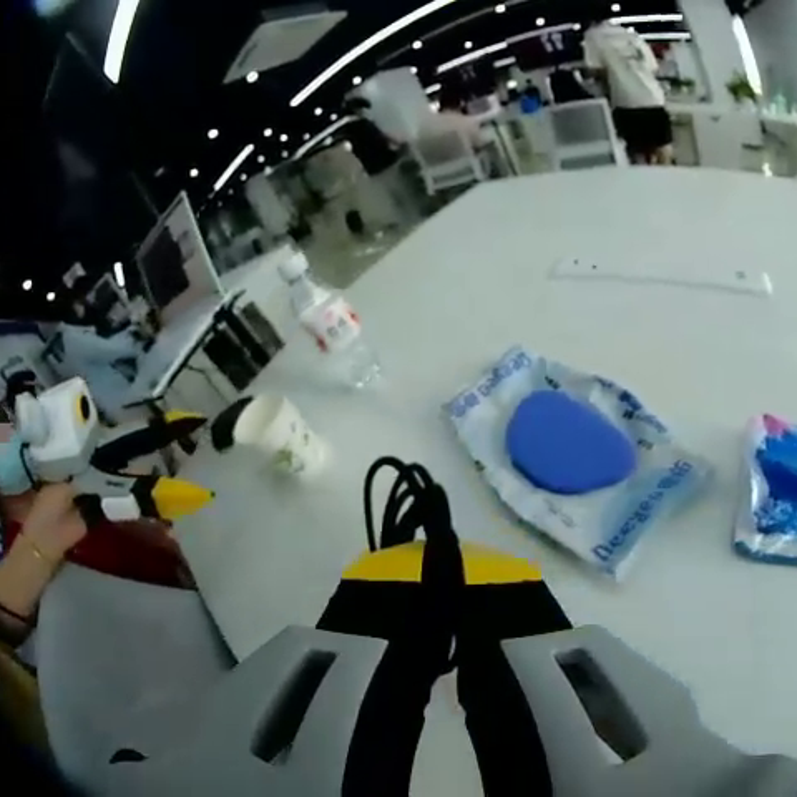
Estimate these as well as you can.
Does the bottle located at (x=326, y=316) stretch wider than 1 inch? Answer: yes
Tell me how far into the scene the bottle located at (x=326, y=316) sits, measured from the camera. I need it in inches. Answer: 14.0 inches
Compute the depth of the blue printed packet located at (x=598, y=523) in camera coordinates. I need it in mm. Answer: 194 millimetres
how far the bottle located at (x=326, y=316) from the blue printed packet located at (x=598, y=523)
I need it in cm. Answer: 31.8 centimetres
